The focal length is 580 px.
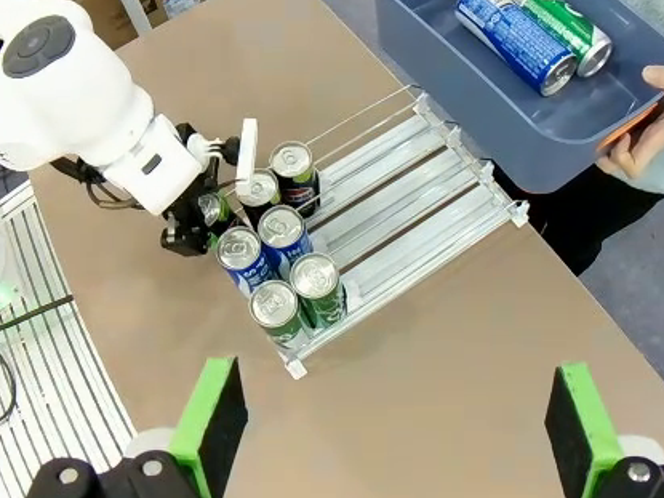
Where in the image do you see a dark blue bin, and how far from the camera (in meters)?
(508, 128), 0.498 meters

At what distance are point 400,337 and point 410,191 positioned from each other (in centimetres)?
20.7

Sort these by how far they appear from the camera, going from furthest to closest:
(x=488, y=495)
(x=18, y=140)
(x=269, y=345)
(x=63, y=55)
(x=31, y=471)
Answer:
(x=31, y=471), (x=269, y=345), (x=488, y=495), (x=18, y=140), (x=63, y=55)

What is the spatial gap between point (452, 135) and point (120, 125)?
49.6cm

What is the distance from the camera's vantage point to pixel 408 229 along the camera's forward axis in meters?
0.774

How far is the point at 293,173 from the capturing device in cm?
68.3

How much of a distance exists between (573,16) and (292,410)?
1.846 feet

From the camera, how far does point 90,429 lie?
844mm

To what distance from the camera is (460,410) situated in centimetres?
67.4

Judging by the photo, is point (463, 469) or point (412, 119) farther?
point (412, 119)

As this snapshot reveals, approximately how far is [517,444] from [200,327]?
17.03 inches

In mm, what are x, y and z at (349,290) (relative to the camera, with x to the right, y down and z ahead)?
(22, 54, 741)

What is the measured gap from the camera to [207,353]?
29.03 inches

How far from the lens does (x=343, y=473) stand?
2.169 feet

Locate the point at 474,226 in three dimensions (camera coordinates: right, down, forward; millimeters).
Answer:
(192, -29, 761)

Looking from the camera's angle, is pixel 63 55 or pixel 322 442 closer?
pixel 63 55

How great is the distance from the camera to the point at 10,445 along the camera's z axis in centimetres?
83.9

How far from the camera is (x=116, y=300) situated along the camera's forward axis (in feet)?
2.561
